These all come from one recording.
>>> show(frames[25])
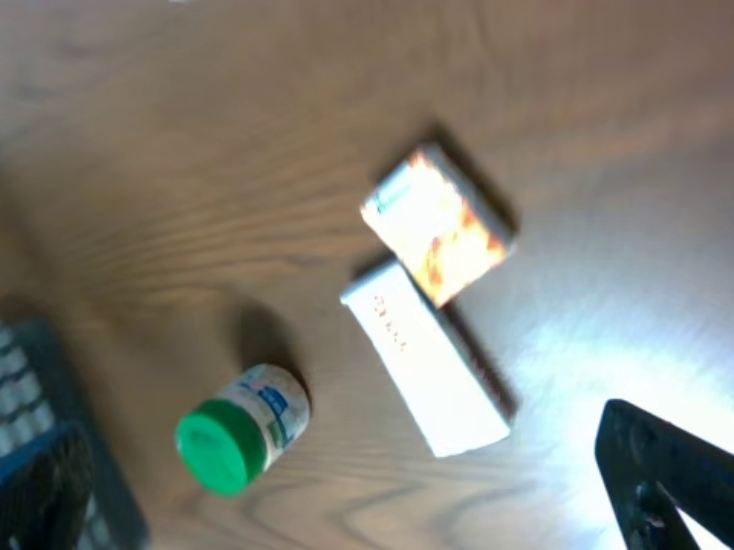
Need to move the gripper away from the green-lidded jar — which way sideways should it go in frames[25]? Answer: right
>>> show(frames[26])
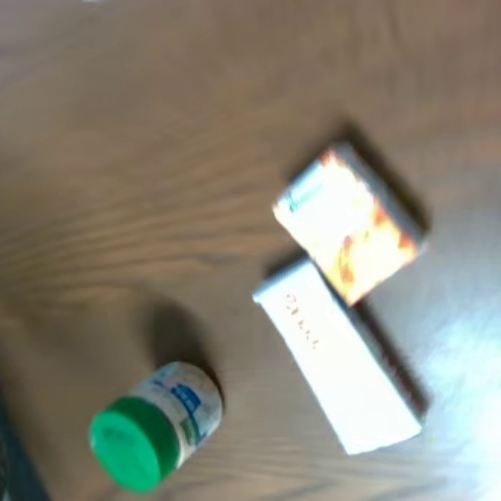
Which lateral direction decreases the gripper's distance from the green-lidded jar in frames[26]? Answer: left
